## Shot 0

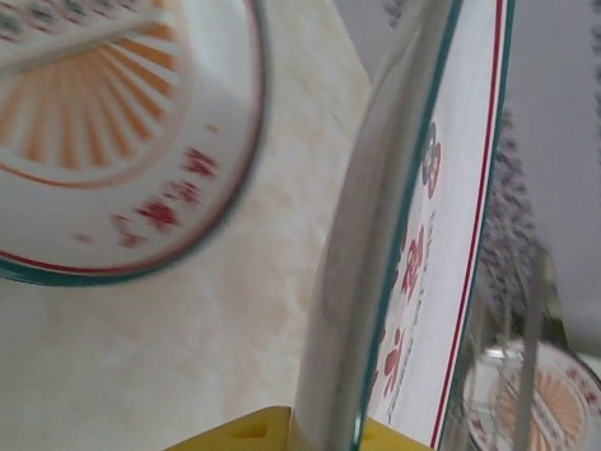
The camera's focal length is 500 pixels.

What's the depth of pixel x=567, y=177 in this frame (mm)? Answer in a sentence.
As far as I can tell, pixel x=567, y=177 is 461 millimeters from the camera.

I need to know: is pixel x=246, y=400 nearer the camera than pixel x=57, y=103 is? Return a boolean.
false

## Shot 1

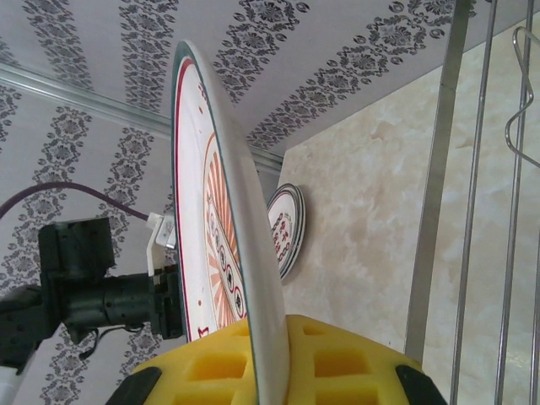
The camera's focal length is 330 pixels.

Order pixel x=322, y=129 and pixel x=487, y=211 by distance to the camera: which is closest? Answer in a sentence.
In the comparison between pixel x=322, y=129 and pixel x=487, y=211, the closer to the camera is pixel x=487, y=211.

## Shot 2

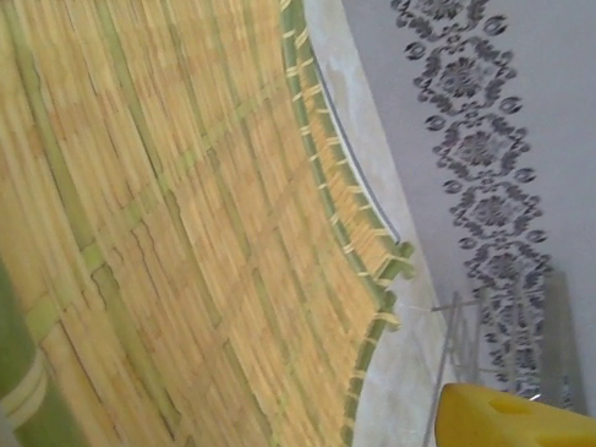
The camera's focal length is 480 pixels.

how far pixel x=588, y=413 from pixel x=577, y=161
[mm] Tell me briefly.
The Euclidean distance from pixel x=588, y=413 to pixel x=577, y=161 measures 292 millimeters.

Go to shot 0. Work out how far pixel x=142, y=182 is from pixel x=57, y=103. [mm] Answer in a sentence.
A string stretched from pixel x=142, y=182 to pixel x=57, y=103 would measure 45 millimeters.

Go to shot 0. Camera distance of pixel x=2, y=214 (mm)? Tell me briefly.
The photo places pixel x=2, y=214 at a depth of 163 millimeters.

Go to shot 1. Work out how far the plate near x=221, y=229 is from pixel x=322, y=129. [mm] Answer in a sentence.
The segment joining the plate near x=221, y=229 and pixel x=322, y=129 has a length of 526 millimeters.

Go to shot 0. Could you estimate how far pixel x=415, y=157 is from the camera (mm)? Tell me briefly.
The range from the camera to pixel x=415, y=157 is 62 millimeters.

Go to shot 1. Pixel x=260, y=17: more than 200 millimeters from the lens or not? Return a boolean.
true

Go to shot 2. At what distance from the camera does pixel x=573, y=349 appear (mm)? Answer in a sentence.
Seen from the camera, pixel x=573, y=349 lies at a depth of 470 millimeters.

